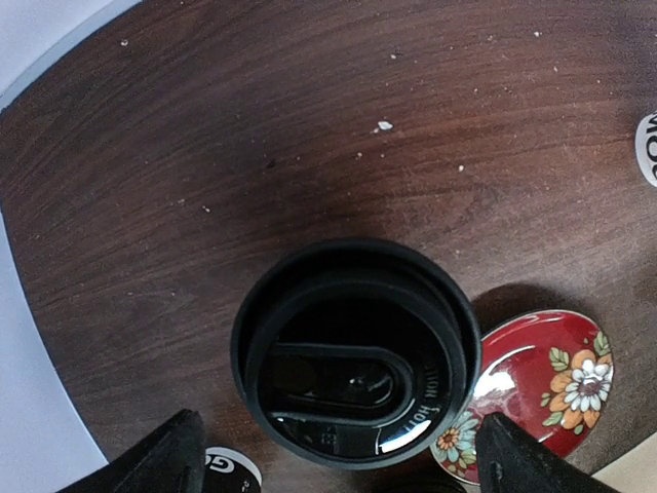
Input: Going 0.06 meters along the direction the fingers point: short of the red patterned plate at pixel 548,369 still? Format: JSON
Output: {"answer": true}
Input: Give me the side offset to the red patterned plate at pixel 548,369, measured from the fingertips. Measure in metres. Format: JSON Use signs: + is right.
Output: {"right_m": 0.156}
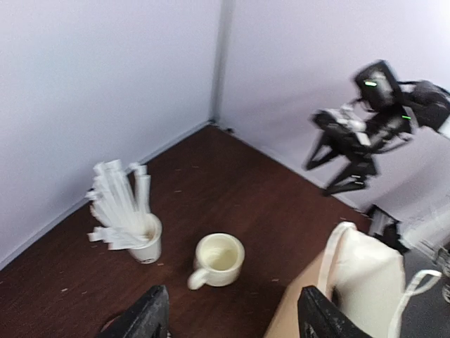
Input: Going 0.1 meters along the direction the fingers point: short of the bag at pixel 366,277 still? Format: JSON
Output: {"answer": true}
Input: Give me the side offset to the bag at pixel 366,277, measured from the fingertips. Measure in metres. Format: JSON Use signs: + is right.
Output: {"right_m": 0.220}
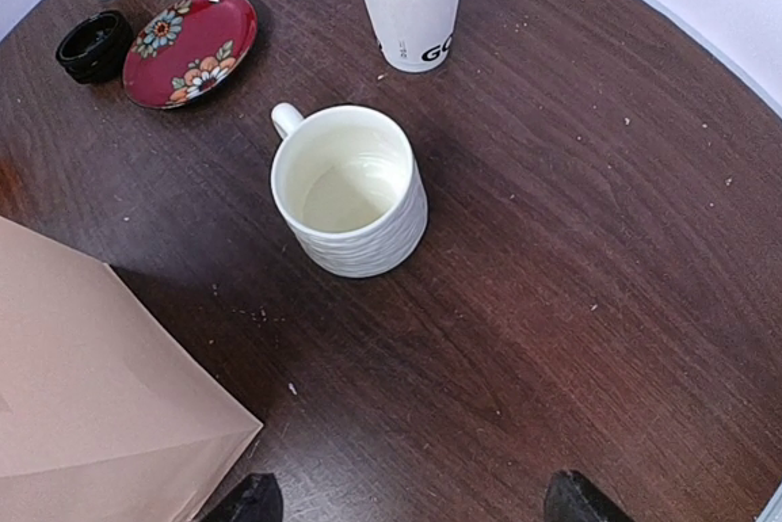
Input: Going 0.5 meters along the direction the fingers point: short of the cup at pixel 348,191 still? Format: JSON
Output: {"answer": false}
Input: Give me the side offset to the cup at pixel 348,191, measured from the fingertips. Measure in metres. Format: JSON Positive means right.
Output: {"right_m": -0.045}
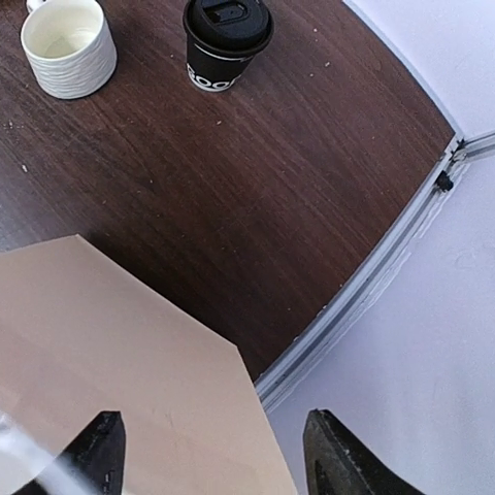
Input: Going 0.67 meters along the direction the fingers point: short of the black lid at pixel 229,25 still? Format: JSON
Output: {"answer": false}
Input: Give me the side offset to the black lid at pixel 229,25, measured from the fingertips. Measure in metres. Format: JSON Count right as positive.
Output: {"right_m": 0.016}
